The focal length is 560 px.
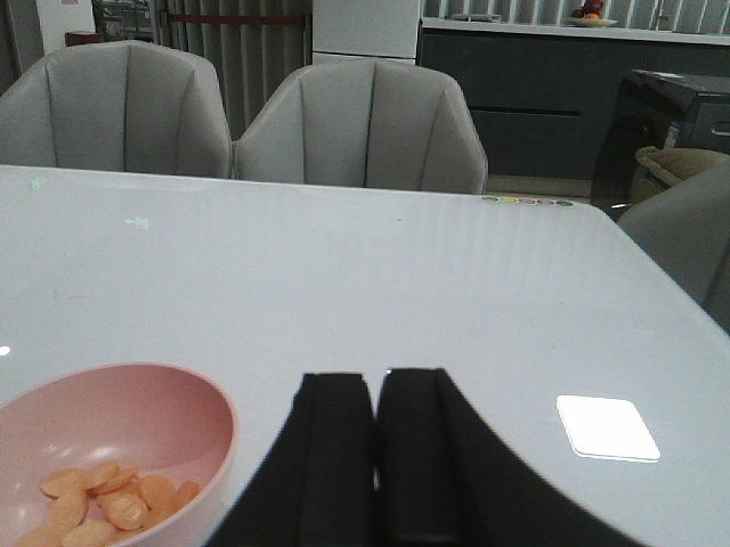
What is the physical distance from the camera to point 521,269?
63.4cm

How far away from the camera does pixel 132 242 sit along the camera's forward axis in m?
0.65

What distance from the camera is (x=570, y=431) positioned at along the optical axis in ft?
1.29

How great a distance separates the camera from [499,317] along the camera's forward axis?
53.3 cm

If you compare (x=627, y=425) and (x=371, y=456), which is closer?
(x=371, y=456)

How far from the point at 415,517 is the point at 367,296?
18.68 inches

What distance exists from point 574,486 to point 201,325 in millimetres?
317

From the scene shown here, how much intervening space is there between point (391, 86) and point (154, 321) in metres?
0.79

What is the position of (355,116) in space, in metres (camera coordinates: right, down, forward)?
(-0.013, -0.293, 1.145)

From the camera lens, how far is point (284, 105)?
3.614 ft

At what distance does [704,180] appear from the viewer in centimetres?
74.9

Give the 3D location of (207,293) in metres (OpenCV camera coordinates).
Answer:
(-0.149, 0.032, 0.543)

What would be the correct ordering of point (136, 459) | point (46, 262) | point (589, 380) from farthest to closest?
point (46, 262)
point (589, 380)
point (136, 459)

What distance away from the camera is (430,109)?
109.3 cm

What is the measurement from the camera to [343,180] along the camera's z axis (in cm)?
115.9

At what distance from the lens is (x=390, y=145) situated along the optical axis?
3.711ft

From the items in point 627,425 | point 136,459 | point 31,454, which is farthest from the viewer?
point 627,425

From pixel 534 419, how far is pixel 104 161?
3.485 feet

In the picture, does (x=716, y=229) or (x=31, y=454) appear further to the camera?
(x=716, y=229)

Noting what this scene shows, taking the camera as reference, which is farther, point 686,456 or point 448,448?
point 686,456

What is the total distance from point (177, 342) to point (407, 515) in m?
0.42

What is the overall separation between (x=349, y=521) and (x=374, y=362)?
0.38 metres

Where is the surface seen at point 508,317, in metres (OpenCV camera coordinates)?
(0.139, 0.054, 0.534)
